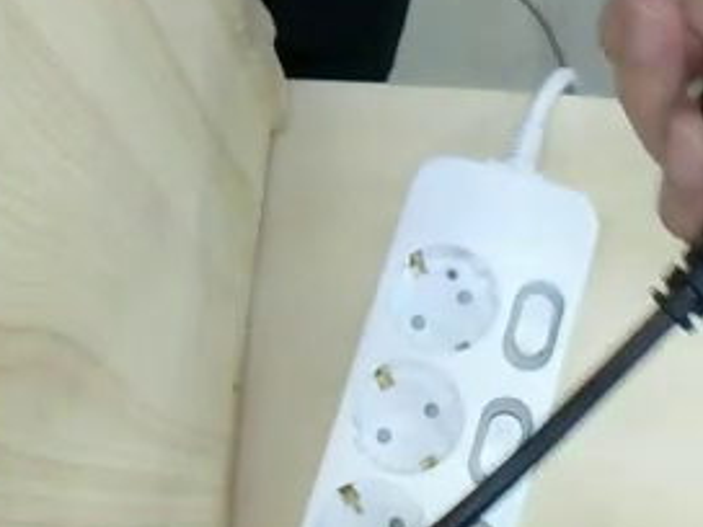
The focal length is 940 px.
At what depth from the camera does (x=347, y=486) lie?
306mm

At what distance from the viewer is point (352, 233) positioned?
365 millimetres

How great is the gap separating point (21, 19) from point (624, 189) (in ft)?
0.869

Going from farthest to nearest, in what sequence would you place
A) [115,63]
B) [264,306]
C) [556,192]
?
[264,306], [556,192], [115,63]

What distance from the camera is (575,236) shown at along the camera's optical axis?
0.317m

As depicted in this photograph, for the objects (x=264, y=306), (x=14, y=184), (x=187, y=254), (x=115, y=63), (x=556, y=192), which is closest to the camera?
(x=14, y=184)

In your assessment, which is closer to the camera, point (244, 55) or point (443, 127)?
point (244, 55)

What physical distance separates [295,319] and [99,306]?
15.8cm

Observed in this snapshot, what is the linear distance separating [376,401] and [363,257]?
0.226 feet

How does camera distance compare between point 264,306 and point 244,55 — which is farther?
point 264,306

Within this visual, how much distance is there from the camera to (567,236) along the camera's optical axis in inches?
12.49

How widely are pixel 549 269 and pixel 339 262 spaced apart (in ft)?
0.282

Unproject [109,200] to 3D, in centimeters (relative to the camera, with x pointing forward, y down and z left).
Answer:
(20.4, -1.4, 5.4)

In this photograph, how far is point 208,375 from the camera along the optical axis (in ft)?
0.981

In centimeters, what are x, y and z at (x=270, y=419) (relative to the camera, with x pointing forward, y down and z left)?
(34.8, 5.8, 3.1)

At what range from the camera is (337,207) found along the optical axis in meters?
0.369

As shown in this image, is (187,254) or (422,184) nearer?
(187,254)

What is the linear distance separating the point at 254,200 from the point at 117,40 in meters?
0.155

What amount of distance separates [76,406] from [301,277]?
0.176 metres

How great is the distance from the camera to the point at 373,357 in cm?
31.9

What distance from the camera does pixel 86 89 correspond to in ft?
0.611

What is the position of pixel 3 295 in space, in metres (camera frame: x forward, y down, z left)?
(0.158, 0.005, 0.061)

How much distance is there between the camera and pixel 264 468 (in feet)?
1.128
